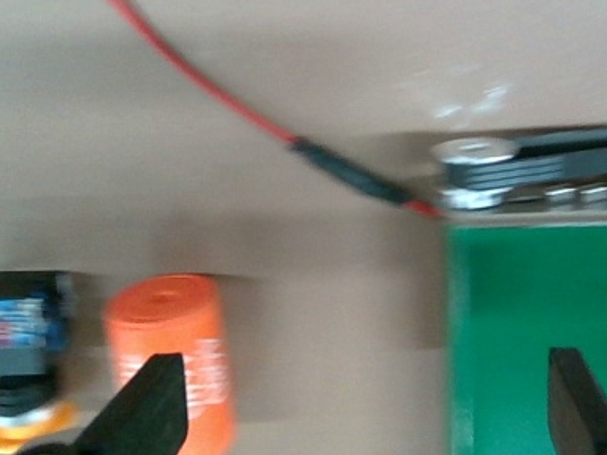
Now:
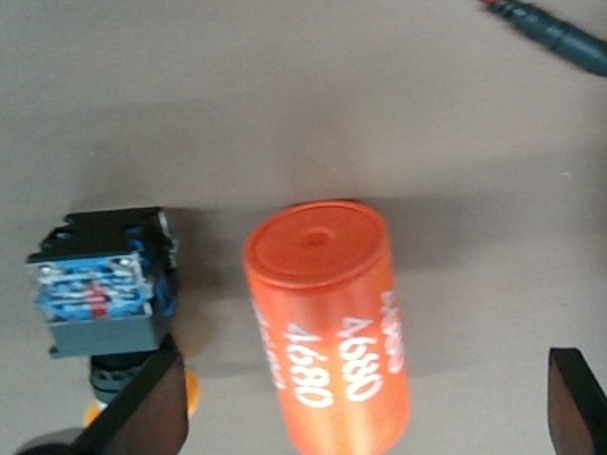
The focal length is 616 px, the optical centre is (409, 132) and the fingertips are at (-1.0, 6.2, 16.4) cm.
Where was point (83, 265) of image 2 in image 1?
out of view
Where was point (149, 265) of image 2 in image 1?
[48, 311]
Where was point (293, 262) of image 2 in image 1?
[140, 312]
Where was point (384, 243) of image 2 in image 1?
[209, 304]
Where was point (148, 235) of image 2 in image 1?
[48, 289]
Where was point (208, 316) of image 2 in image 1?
[89, 358]
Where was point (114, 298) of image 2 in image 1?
[16, 332]
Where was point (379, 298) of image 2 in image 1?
[200, 343]
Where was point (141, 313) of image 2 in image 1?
[35, 344]
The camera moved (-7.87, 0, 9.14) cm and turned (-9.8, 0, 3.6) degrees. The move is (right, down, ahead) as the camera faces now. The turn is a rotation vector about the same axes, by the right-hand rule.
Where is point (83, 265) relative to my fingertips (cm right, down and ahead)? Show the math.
In image 1: out of view, so can't triangulate
Depth ≈ 18.8 cm
Right of the camera = (x - centre x) × depth / focal length = (83 - 409) × 18.8 / 616 = -9.9 cm
Down from the camera = (y - centre y) × depth / focal length = (265 - 132) × 18.8 / 616 = 4.1 cm
Offset = (right, down, depth) - fingertips = (-9.9, 4.1, 18.8) - (-1.0, 6.2, 16.4) = (-8.9, -2.1, 2.4) cm
If I closed now, would that point be between the fingertips? no
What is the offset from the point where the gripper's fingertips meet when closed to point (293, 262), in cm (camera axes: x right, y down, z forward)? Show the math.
In image 1: (140, 312)
Lens distortion: small
With the camera's turn undone = (140, 312) rotated by (9.8, 0, -3.6) degrees = (158, 218)
Parallax in x = 158 - 293 = -135 px
Pixels from centre = 158 - 409 = -251 px
Depth = (focal length × move right - pixels from centre × move ahead) / parallax = (616 × (-7.87) - (-251) × 9.14) / (-135) = (-4847.92 - (-2294.14)) / (-135) = -2553.78 / (-135) = 18.9 cm
Right of the camera = (x - centre x) × depth / focal length = (293 - 409) × 18.9 / 616 = -3.6 cm
Down from the camera = (y - centre y) × depth / focal length = (262 - 132) × 18.9 / 616 = 4.0 cm
Offset = (right, down, depth) - fingertips = (-3.6, 4.0, 18.9) - (-1.0, 6.2, 16.4) = (-2.6, -2.2, 2.5) cm
If I closed now, would that point be between the fingertips? no
